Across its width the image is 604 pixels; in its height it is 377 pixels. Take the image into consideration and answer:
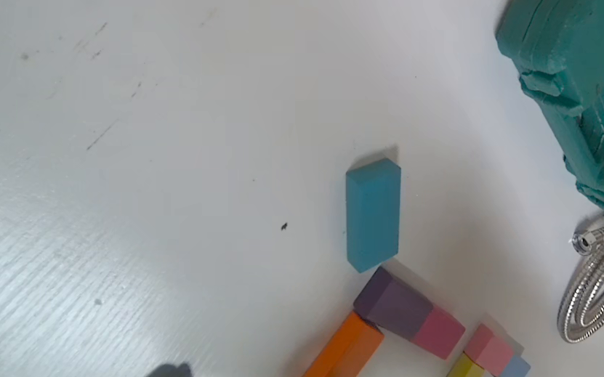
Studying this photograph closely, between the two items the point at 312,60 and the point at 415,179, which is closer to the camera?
the point at 312,60

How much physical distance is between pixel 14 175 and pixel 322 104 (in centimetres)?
12.3

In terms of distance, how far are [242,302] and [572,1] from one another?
24.3 cm

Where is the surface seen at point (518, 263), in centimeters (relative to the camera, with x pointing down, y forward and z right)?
(6.6, 42.3, 19.7)

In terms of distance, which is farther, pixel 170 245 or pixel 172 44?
pixel 170 245

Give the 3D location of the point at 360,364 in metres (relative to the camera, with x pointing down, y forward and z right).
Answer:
(0.107, 0.339, 0.042)

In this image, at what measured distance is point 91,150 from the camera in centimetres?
21.5

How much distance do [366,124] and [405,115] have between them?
2.8cm

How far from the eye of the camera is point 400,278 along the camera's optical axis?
34.4cm

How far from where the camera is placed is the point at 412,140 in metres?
0.294

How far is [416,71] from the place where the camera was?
0.271m

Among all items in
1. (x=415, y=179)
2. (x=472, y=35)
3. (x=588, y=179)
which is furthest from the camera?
(x=588, y=179)

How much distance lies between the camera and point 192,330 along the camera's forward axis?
0.277 meters

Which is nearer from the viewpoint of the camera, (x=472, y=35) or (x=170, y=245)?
(x=170, y=245)

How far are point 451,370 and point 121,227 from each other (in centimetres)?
31.5

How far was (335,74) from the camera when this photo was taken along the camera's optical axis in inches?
9.74

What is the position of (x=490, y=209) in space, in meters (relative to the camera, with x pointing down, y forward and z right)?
(0.017, 0.367, 0.149)

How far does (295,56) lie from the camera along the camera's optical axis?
0.766 ft

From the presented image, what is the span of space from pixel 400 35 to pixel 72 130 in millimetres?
153

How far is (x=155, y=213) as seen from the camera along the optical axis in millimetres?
239

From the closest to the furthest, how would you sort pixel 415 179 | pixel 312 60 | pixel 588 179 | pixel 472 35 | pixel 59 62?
pixel 59 62 < pixel 312 60 < pixel 472 35 < pixel 415 179 < pixel 588 179

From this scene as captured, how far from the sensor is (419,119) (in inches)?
11.35

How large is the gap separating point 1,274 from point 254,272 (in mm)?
103
